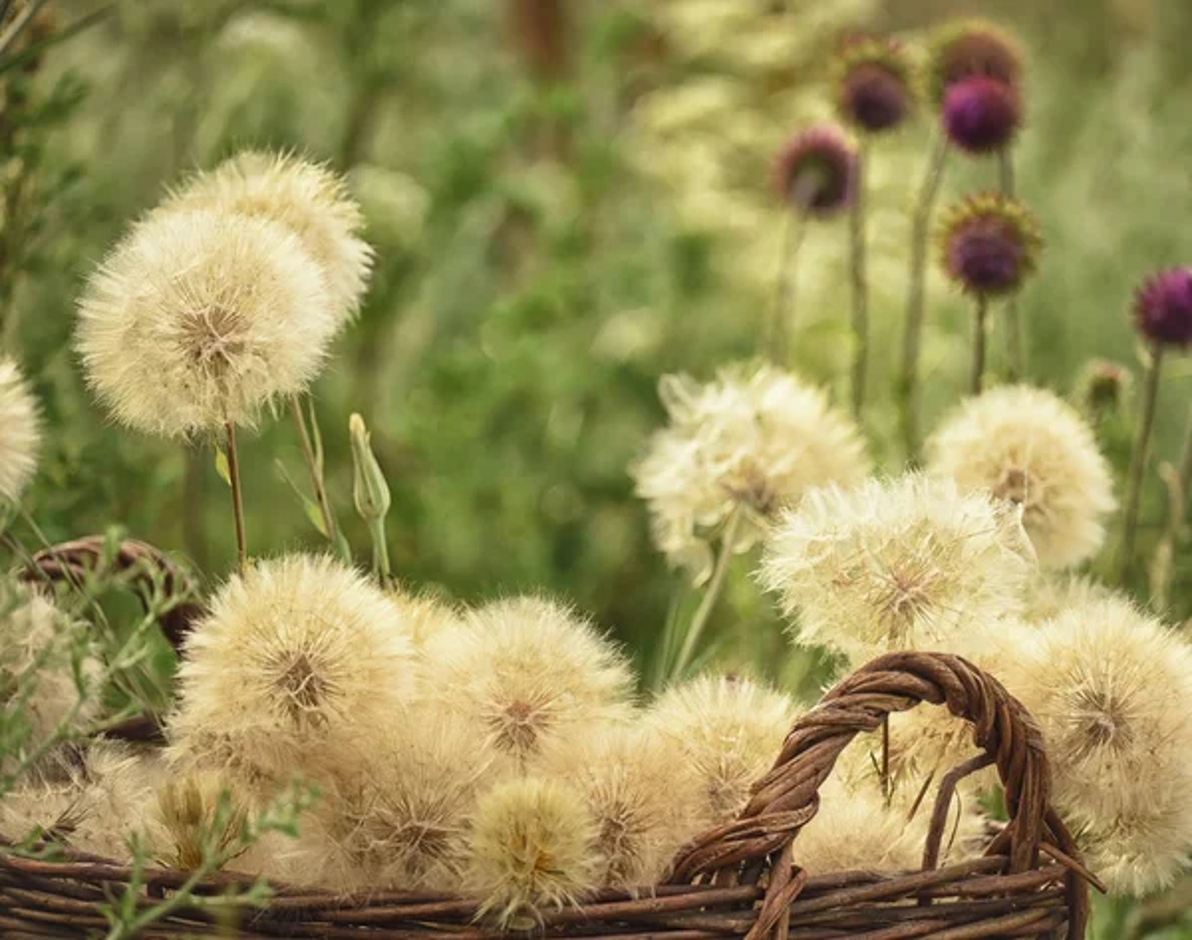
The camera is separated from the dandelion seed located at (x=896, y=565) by 827 millimetres.
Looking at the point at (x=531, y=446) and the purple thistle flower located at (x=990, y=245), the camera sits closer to the purple thistle flower located at (x=990, y=245).
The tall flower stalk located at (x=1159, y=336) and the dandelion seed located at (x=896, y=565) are 245 millimetres apart.
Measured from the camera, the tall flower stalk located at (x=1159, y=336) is 1015 millimetres away.
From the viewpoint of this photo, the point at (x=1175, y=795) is 823 millimetres away.
